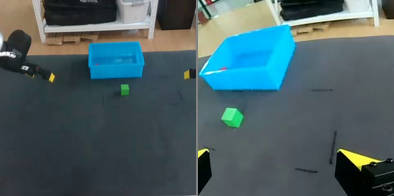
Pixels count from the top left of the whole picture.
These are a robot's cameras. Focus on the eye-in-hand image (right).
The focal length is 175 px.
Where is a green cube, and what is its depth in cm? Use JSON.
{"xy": [231, 116], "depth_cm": 35.2}
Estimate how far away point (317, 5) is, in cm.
165.0
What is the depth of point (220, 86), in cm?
45.5
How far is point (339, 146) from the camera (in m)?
0.26
